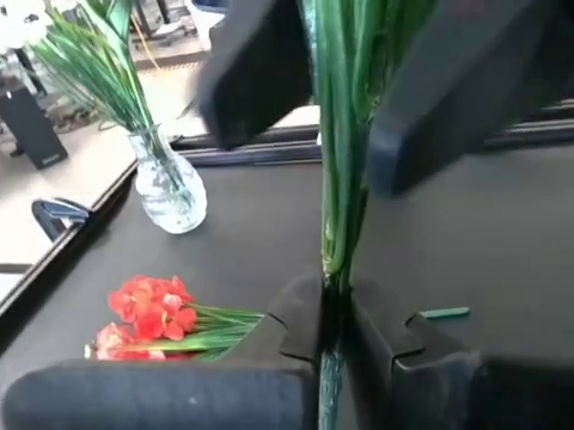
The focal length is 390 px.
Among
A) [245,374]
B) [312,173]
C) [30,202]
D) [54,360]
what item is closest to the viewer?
[245,374]

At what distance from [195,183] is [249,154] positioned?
12.9 centimetres

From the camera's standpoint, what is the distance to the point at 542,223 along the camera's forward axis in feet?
1.178

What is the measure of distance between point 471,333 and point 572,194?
0.209 m

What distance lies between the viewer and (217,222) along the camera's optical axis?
0.468 metres

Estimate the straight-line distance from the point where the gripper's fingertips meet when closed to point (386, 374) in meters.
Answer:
0.049

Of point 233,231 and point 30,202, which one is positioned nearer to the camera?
point 233,231

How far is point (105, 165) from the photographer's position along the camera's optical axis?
111.63 inches

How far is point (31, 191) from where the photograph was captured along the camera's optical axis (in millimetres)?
2721

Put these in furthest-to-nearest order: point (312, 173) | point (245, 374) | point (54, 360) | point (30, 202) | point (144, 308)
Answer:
point (30, 202) → point (312, 173) → point (54, 360) → point (144, 308) → point (245, 374)

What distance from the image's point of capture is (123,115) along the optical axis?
39.1 centimetres

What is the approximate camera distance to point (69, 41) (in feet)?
1.112

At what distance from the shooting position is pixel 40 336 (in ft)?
1.240

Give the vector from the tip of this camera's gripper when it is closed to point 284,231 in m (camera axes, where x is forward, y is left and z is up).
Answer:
(0.320, 0.016, 0.002)

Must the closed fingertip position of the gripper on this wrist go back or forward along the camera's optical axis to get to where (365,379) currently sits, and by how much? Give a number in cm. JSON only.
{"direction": "back", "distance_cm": 3.8}

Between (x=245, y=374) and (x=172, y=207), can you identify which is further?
(x=172, y=207)

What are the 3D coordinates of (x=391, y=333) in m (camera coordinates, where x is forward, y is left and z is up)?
(0.066, -0.018, -0.020)

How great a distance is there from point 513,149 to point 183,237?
409 mm

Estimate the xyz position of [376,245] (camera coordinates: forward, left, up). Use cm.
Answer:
(38.1, -8.8, -3.0)

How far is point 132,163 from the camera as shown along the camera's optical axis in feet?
2.058

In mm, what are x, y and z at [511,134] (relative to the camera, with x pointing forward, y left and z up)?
(472, -278, 100)

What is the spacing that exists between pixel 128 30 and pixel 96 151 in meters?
3.085

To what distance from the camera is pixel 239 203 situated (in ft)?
1.602

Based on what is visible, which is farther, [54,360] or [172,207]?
[172,207]

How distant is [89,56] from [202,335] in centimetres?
26.4

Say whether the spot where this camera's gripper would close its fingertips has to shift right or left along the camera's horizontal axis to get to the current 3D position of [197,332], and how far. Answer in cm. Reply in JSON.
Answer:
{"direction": "left", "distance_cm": 8.2}

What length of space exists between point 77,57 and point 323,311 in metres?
0.368
